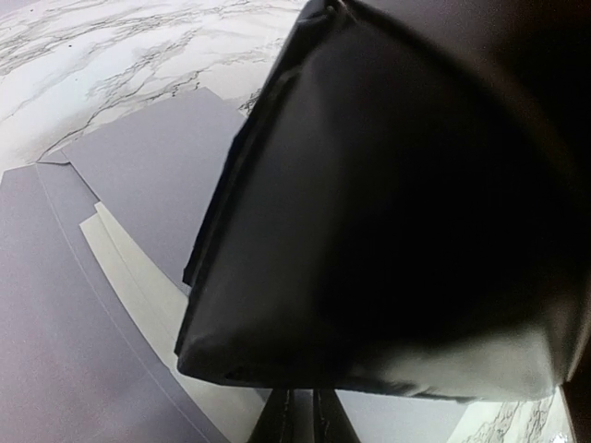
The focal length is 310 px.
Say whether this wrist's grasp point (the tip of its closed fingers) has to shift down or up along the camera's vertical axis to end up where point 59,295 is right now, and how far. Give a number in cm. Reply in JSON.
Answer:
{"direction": "up", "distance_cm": 2.7}

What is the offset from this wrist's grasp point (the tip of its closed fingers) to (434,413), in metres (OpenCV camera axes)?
(0.053, 0.022, 0.010)

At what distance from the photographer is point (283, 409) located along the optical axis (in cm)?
7.2

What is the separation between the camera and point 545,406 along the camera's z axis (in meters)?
0.112

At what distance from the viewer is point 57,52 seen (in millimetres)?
174

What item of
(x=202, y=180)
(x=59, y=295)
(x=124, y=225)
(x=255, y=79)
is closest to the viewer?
(x=59, y=295)

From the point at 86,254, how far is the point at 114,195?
31 millimetres

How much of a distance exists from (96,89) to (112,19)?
0.137 m

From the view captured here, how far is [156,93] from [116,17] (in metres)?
0.164

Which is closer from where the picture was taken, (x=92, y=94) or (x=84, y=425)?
(x=84, y=425)

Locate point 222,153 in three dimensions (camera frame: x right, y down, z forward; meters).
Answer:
(-0.040, -0.037, 0.150)

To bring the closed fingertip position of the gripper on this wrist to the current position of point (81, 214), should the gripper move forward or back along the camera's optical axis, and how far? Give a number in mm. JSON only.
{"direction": "forward", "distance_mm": 20}

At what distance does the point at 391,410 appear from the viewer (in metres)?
0.100

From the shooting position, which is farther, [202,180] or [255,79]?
[255,79]

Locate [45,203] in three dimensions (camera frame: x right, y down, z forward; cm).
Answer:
(-11.7, -1.1, 11.0)

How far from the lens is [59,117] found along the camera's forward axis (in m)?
0.138

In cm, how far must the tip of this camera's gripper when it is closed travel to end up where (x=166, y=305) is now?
5.7

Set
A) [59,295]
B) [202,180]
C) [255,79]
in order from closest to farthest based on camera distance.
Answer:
[59,295], [202,180], [255,79]

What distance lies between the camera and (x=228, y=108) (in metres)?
0.171

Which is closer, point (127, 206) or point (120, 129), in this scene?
point (127, 206)

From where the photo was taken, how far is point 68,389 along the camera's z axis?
77 mm

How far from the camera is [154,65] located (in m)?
0.182

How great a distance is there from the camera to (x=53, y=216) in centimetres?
10.8

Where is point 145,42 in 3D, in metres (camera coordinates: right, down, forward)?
(-0.125, -0.149, 0.199)

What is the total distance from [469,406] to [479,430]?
0.044ft

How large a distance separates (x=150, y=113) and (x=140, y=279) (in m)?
0.100

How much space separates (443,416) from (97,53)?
12.38 inches
